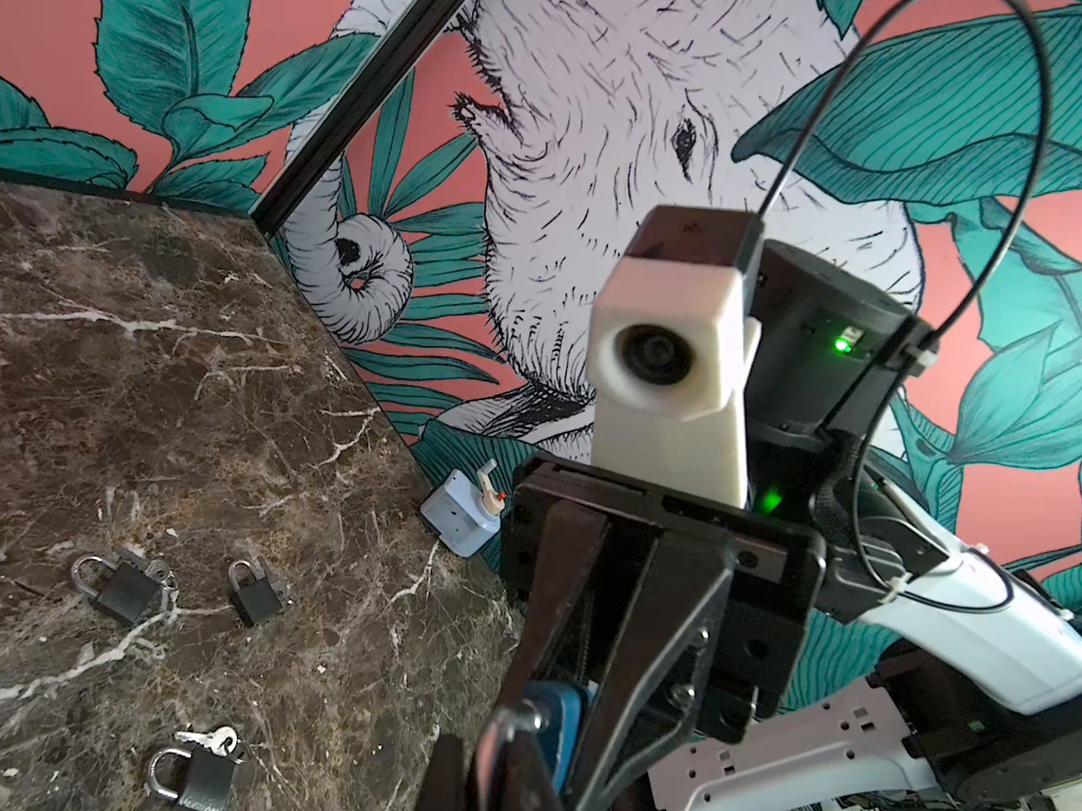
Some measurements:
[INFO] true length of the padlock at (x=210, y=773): 52mm
